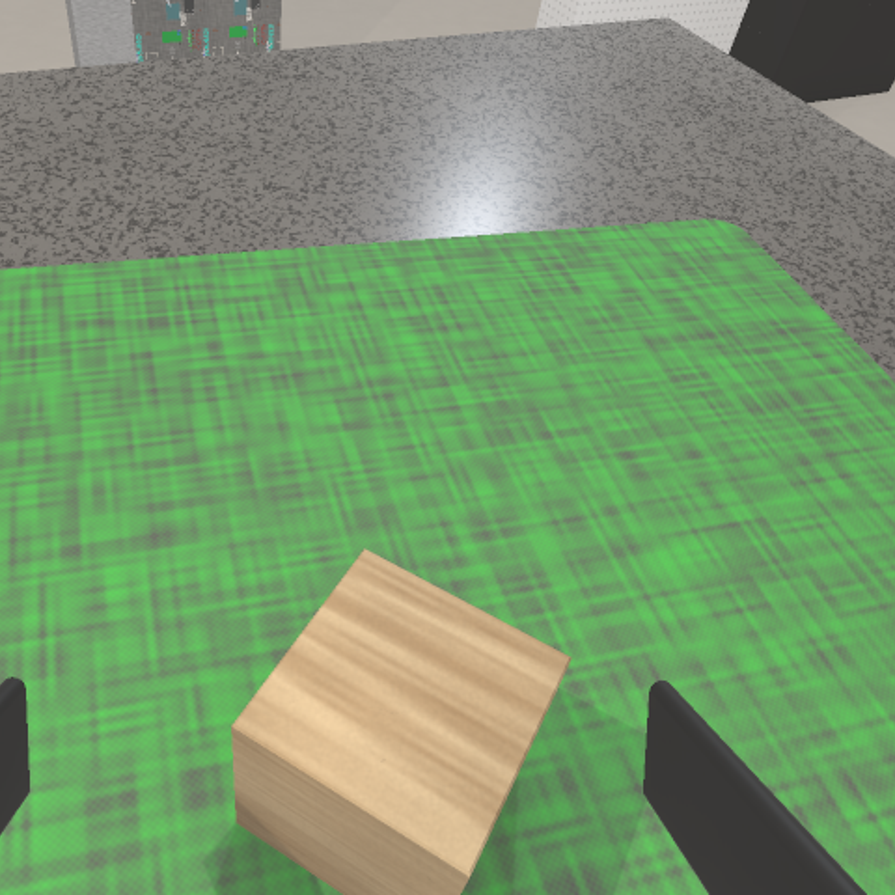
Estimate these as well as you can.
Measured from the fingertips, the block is 0.010 meters away.
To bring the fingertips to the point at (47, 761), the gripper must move 0.053 meters to the left, 0.022 meters down and 0.036 meters forward.
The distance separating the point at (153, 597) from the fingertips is 0.076 meters.
